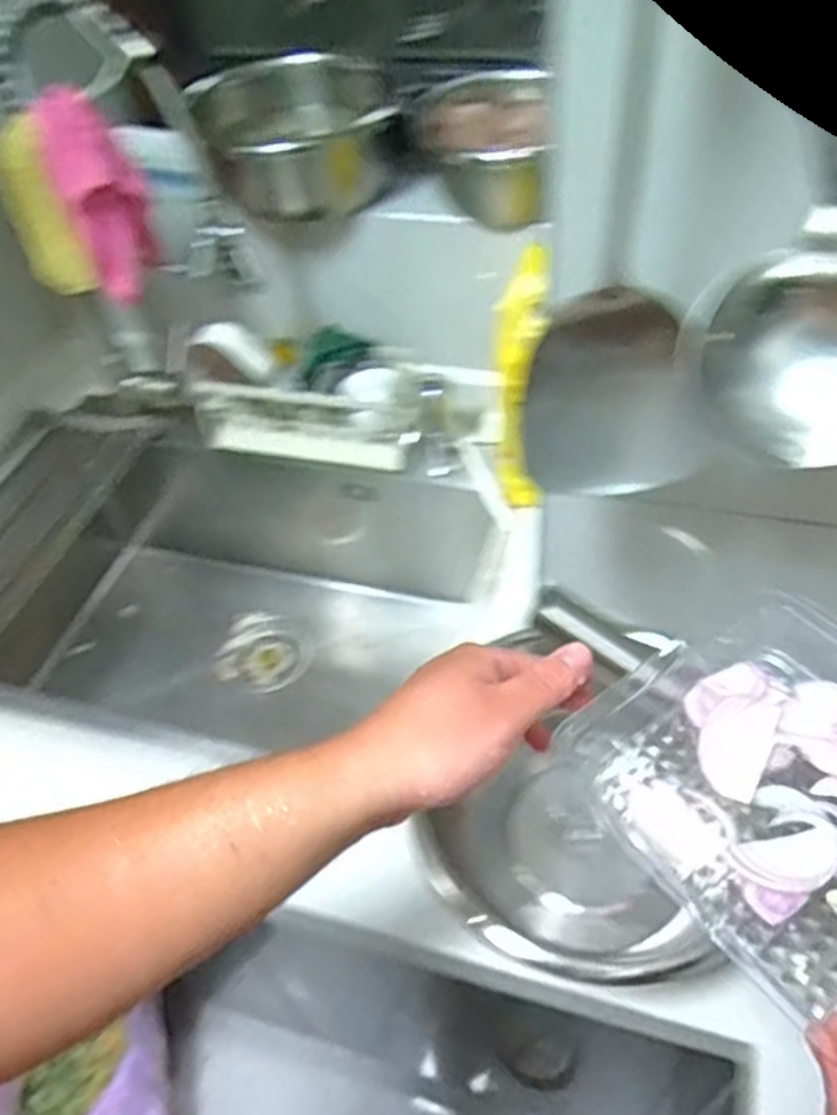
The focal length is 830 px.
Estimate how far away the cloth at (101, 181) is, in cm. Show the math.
Endpoints: (44, 91), (141, 294)
True size ≈ 19.5 cm
Size in the image = √((141 − 44)² + (294 − 91)²) = 225 px
Depth = focal length × true size / size in the image = 830 × 19.5 / 225 = 71.9 cm
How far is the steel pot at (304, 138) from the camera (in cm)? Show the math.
Endpoints: (188, 109), (398, 109)
True size ≈ 20.9 cm
Size in the image = 398 − 188 = 210 px
Depth = focal length × true size / size in the image = 830 × 20.9 / 210 = 82.6 cm
